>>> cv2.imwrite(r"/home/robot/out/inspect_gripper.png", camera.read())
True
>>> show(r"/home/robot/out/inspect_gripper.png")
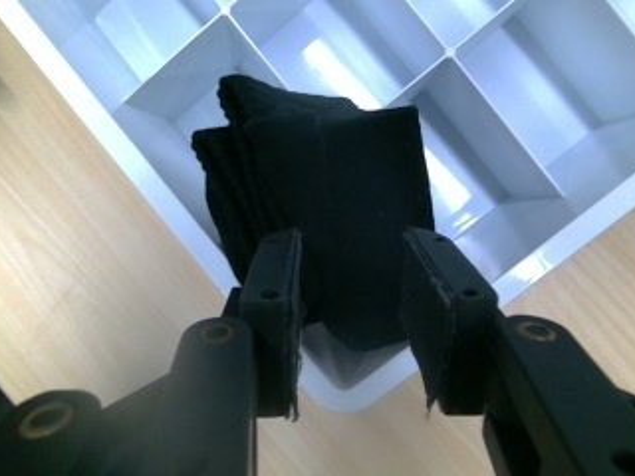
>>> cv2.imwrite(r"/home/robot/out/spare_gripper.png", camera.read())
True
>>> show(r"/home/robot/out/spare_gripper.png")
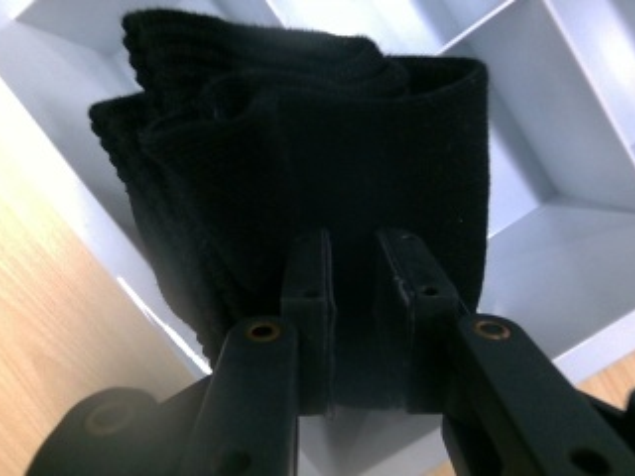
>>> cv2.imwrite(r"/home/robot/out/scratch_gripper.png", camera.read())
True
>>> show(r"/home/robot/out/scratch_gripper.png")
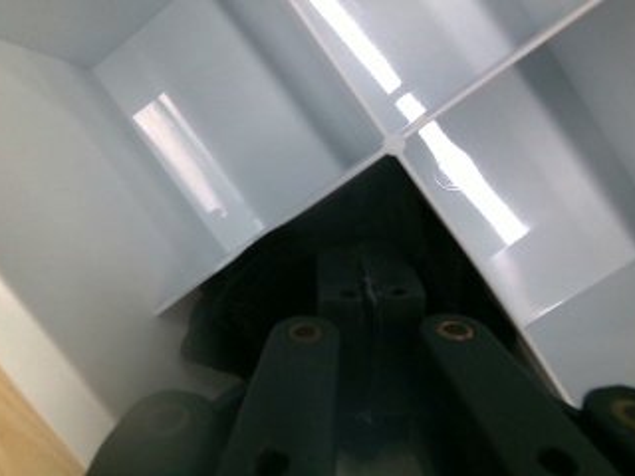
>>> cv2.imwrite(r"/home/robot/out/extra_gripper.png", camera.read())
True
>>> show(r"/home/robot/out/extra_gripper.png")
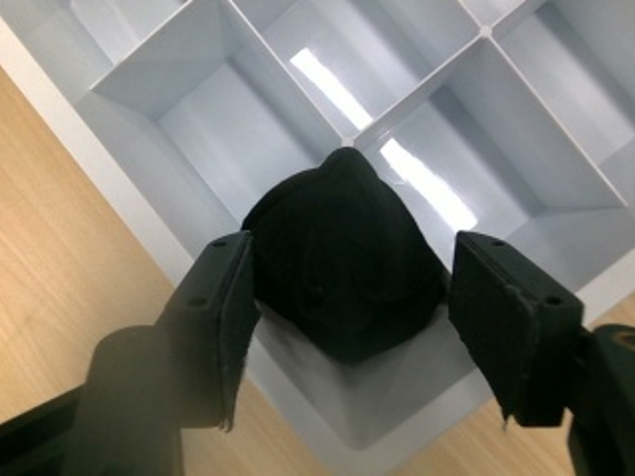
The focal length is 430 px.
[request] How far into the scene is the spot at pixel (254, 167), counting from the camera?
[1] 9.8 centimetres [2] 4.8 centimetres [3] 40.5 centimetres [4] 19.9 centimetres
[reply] 4
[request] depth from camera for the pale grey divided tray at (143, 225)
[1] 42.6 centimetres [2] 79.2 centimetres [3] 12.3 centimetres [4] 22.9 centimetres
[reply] 3
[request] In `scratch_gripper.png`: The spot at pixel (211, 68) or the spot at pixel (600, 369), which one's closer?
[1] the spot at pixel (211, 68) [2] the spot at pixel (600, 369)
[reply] 2
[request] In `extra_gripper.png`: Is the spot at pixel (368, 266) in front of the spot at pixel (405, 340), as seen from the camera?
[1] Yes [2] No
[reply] 1
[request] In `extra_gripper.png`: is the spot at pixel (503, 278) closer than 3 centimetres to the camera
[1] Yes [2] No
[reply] 2
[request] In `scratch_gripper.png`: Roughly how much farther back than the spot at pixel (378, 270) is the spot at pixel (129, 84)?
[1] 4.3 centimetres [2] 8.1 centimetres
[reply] 1
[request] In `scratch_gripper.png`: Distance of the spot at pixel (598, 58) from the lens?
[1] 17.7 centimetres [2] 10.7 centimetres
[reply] 2
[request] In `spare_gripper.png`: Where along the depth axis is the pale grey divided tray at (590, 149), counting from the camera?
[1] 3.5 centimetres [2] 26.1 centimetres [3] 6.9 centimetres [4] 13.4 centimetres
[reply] 4
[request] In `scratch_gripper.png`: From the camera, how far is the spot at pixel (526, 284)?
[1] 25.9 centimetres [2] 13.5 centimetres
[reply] 2
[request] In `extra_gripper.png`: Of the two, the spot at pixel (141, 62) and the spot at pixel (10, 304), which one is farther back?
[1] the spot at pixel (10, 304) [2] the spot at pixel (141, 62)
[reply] 1
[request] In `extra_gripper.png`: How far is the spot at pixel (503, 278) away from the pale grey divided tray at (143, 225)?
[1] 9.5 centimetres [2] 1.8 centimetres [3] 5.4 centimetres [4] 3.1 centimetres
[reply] 1
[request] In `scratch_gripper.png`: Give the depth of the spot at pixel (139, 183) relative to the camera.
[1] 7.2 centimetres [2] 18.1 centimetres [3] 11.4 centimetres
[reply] 3
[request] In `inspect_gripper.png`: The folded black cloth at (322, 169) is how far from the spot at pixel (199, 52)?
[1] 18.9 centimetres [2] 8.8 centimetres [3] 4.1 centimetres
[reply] 2
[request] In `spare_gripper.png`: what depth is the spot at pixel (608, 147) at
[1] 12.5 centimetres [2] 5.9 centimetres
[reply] 1
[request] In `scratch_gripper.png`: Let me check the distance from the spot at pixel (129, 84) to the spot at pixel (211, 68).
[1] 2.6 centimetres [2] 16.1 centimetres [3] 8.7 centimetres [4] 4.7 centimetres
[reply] 1
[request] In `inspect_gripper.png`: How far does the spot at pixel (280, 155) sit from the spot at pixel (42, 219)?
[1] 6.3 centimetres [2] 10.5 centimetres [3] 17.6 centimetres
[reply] 3
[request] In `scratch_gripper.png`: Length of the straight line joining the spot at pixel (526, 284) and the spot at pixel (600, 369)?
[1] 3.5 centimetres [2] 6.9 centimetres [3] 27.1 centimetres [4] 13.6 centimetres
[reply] 1
